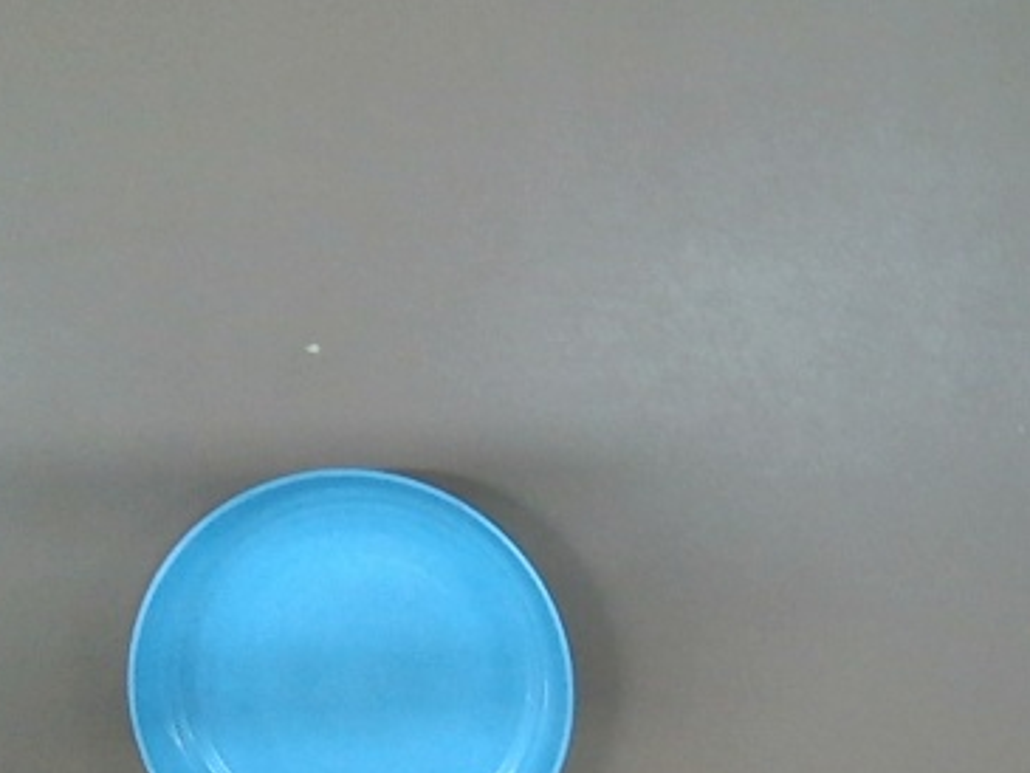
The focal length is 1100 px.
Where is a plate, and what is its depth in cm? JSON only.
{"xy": [351, 667], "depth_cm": 49.7}
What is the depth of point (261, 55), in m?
0.475
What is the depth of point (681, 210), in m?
0.477
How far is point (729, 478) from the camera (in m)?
0.489
